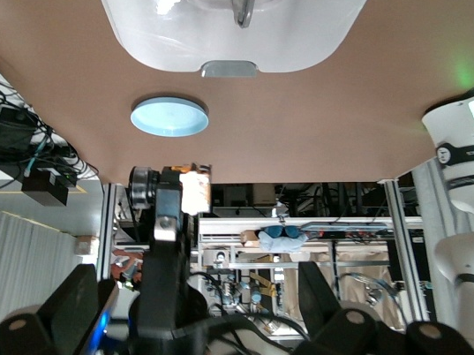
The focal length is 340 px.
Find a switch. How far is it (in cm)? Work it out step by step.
Location: (195, 187)
Edge pixels: (182, 194), (210, 192)
Apparent span = √((210 − 182)² + (194 − 192)²) = 28 px
Real span ≈ 3.0 cm
Distance from the camera = focal length × real span / apparent span = 340 × 3.0 / 28 = 36.4 cm
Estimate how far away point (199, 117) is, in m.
0.83
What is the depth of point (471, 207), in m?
0.72
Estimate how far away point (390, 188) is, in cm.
150.9
